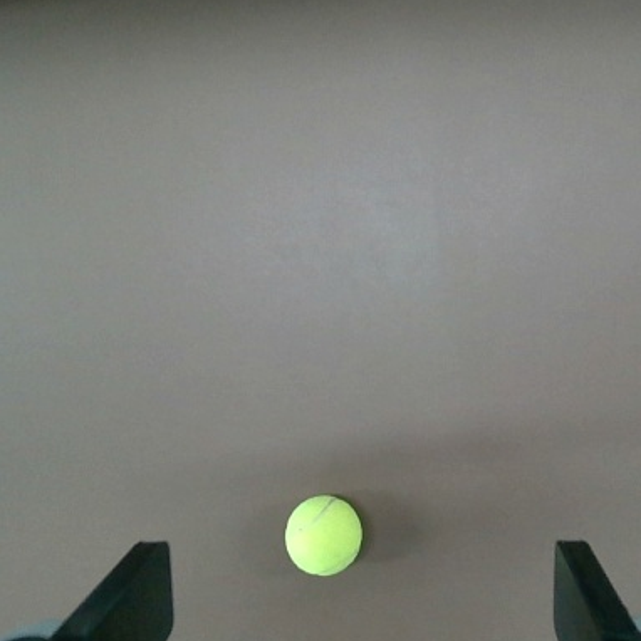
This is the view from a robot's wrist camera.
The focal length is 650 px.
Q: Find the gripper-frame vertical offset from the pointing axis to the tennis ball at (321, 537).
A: Shift 16.5 cm down.
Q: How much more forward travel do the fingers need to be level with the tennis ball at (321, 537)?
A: 37.2 cm more.
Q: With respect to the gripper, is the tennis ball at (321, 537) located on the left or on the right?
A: The tennis ball at (321, 537)? left.
